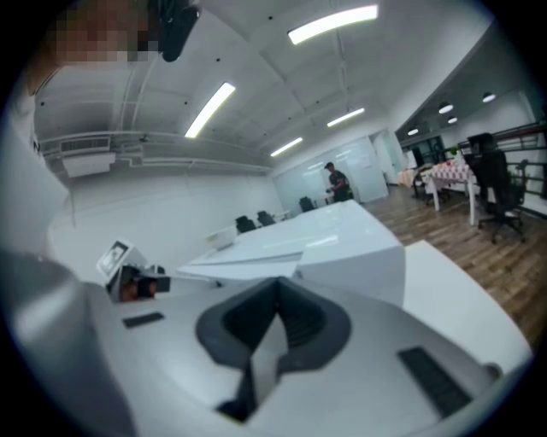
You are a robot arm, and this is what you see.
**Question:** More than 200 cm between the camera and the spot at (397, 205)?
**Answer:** yes

